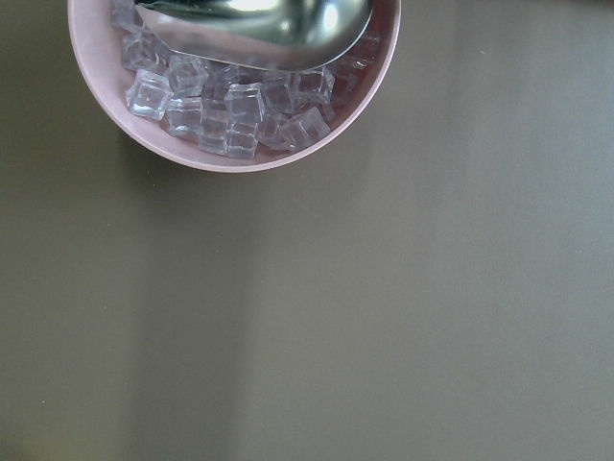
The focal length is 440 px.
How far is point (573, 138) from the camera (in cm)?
35.8
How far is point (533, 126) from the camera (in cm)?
35.8
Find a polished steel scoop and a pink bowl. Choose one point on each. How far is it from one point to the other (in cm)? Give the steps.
Polished steel scoop: pixel (263, 34), depth: about 26.1 cm
Pink bowl: pixel (97, 47), depth: about 28.4 cm
Gap across the image: about 10.9 cm
Depth gap = 28.4 - 26.1 = 2.3 cm
Distance = sqrt(gap across the image^2 + depth gap^2) = sqrt(10.9^2 + 2.3^2) = 11.1 cm
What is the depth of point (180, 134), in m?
0.313
